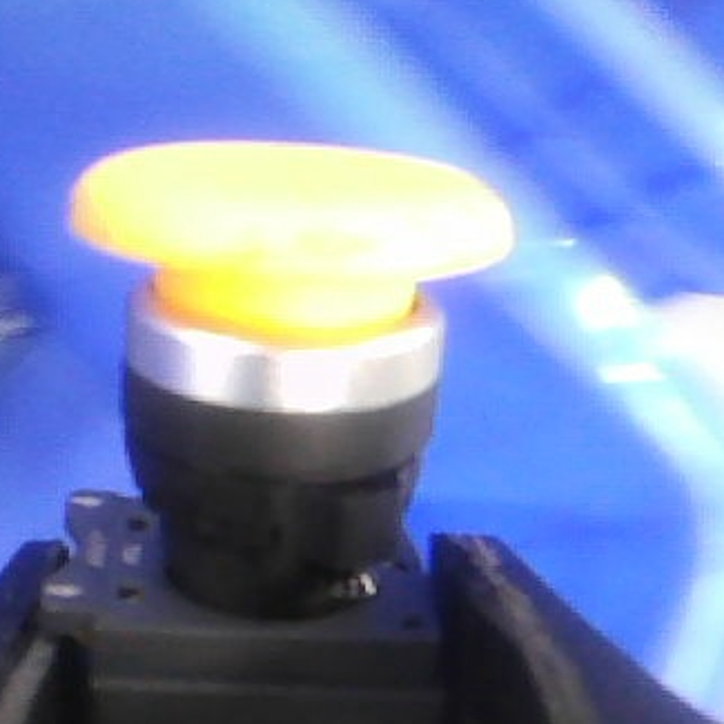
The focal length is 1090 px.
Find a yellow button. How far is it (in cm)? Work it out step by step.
Location: (275, 239)
Opposite edges: (92, 242), (511, 242)
Apparent size = 511 − 92 = 419 px
Real size ≈ 3.6 cm
Distance = focal length × real size / apparent size = 1090 × 3.6 / 419 = 9.4 cm
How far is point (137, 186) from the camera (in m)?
0.090
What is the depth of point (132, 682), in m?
0.097
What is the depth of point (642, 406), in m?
0.181
